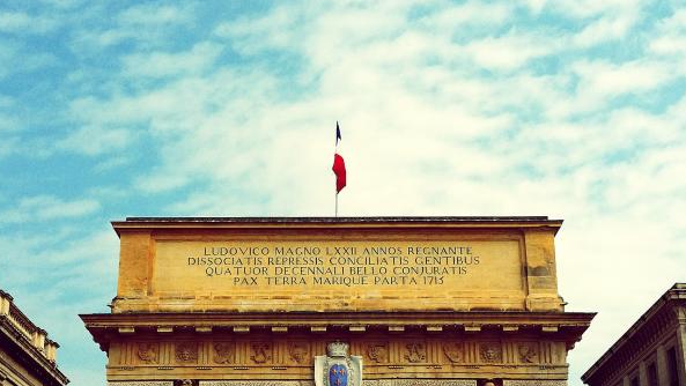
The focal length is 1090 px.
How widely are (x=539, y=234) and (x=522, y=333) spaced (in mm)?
2760

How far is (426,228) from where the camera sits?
1109 inches

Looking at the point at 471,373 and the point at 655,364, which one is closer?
the point at 471,373

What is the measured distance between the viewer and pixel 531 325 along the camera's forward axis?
87.5 ft

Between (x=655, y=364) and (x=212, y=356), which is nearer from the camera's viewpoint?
(x=212, y=356)

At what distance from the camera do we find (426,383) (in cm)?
2680

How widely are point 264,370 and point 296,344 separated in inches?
39.7

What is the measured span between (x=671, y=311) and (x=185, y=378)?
1861 cm

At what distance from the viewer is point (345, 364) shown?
2672cm

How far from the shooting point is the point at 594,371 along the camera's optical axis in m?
49.3

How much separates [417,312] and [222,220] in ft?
18.3

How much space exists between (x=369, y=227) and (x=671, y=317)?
580 inches

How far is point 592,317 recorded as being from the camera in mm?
26649

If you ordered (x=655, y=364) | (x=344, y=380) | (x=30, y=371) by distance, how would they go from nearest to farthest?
(x=344, y=380)
(x=30, y=371)
(x=655, y=364)

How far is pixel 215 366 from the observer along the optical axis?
26827mm

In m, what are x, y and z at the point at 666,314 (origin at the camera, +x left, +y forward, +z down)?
(-11.37, 38.01, 4.29)

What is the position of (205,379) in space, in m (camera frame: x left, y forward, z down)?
(3.38, 26.75, 4.60)

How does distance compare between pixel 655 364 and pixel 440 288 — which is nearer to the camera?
pixel 440 288

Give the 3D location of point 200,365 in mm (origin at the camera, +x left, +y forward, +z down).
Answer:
(3502, 26832, 4268)

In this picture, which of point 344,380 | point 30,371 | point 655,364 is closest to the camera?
point 344,380

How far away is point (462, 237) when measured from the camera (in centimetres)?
2816

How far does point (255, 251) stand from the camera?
28007mm

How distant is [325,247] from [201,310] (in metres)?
3.58
